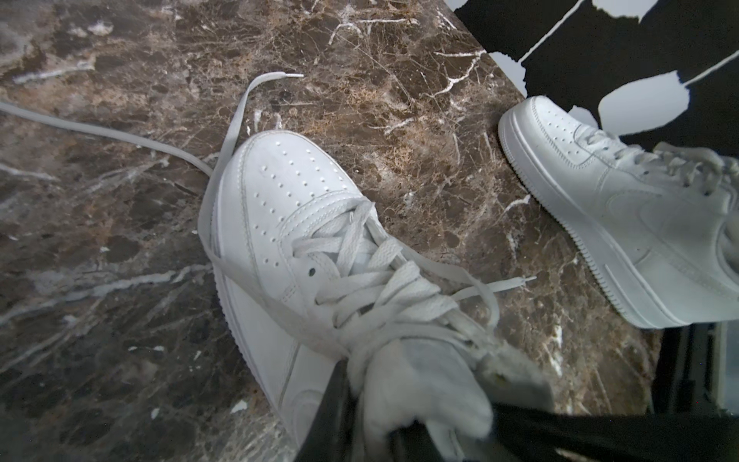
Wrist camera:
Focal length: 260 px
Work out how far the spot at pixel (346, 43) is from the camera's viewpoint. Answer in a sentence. The depth is 29.9 cm.
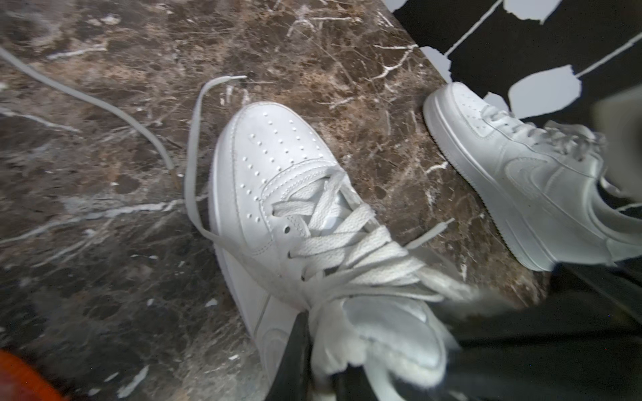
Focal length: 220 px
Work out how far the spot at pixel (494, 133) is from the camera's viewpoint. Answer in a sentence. The depth is 29.0 cm.
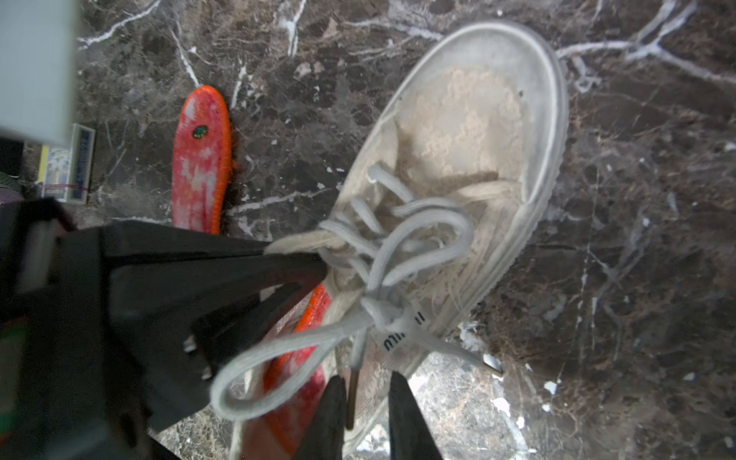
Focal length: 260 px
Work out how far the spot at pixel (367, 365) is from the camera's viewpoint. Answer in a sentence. The depth is 12.0 cm.
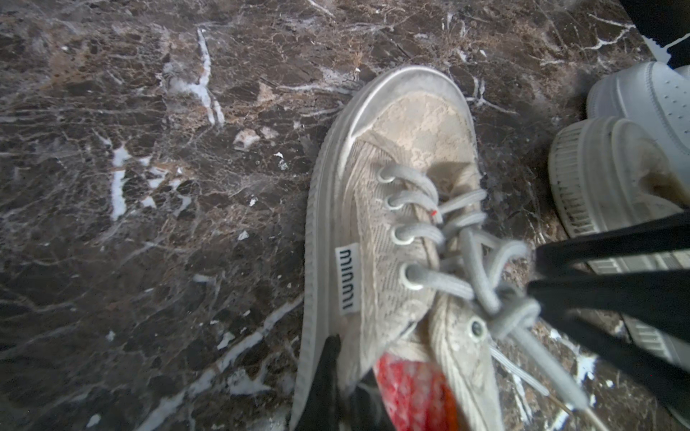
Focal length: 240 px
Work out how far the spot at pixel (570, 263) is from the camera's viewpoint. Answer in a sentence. The depth is 11.5 cm.
